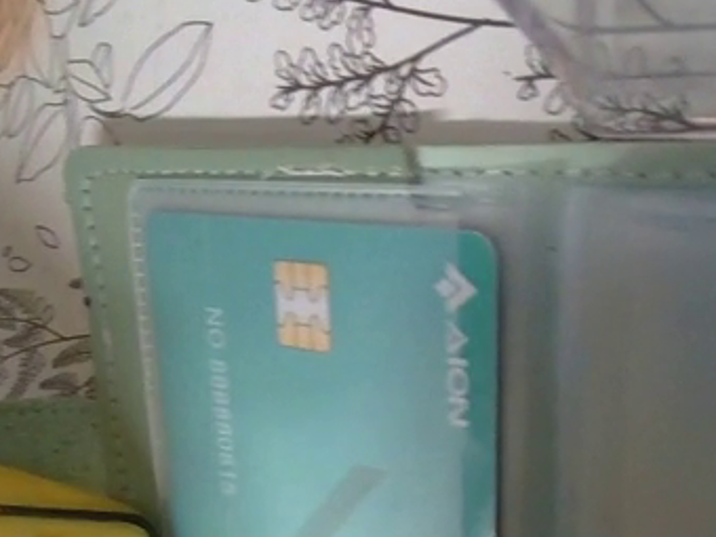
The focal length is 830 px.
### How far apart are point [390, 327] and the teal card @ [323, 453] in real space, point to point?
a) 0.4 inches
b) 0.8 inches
b) 0.8 inches

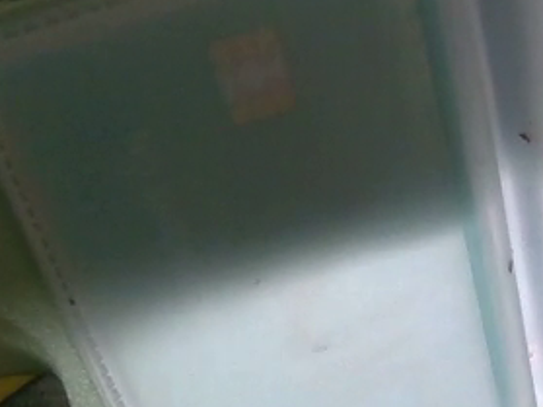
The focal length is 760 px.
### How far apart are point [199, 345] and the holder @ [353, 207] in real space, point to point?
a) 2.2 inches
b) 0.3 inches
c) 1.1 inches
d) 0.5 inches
c) 1.1 inches

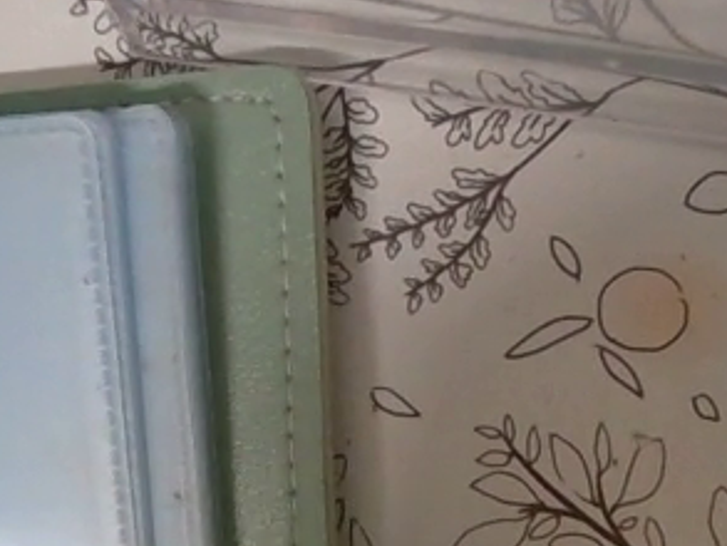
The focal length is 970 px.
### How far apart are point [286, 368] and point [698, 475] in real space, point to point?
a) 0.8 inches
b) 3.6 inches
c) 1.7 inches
c) 1.7 inches

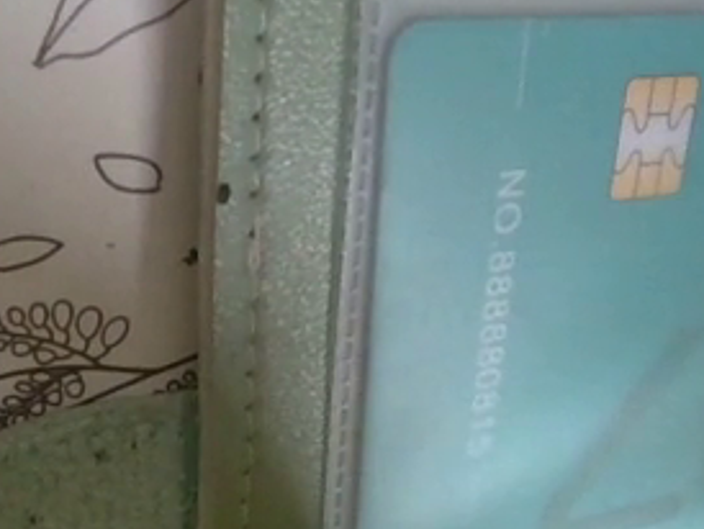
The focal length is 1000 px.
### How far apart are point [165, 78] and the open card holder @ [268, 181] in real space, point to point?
0.4 inches.

